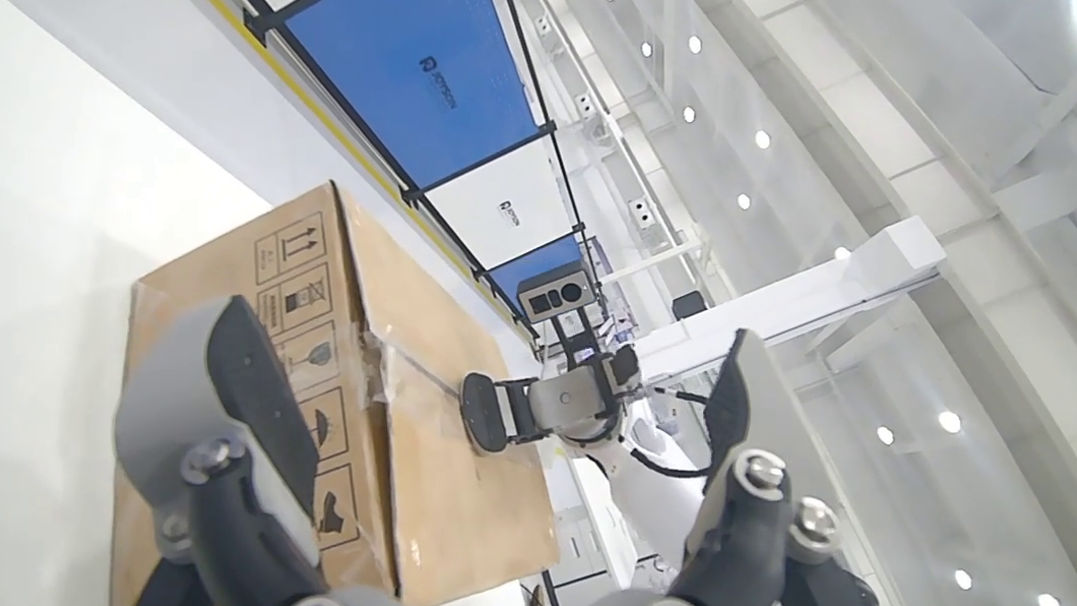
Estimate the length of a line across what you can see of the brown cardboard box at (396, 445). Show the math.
Real span ~ 30.3 cm
Opposite edges: (208, 244), (519, 576)
Span in the image = sqrt((519 - 208)**2 + (576 - 244)**2) = 455 px
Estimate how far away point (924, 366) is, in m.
4.84
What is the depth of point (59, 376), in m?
0.26
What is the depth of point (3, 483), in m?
0.21
